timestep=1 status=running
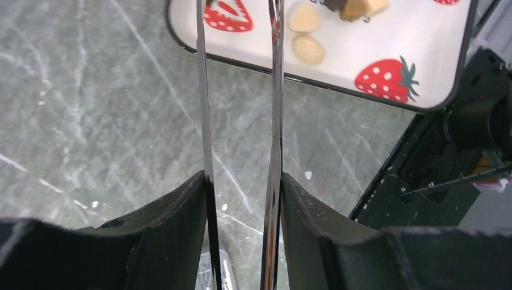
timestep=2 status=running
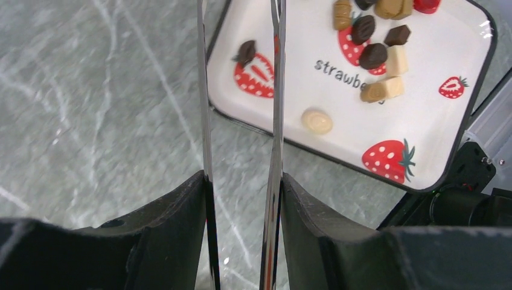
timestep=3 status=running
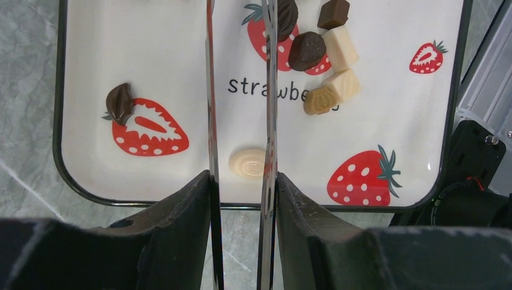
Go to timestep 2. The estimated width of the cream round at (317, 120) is 3.8 cm.
